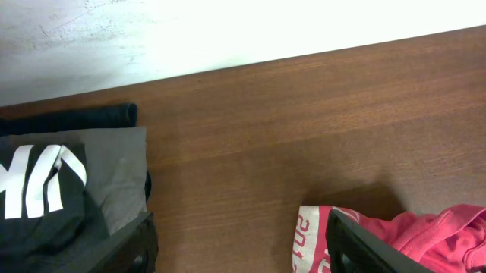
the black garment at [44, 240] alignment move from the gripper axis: 21.3 cm left, 14.2 cm down.
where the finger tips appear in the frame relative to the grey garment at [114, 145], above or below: Below.
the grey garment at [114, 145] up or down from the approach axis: Down.
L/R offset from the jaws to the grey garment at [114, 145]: 16.6 cm left.
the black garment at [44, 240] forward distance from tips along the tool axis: 11.4 cm.
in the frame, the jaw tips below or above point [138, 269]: Above.
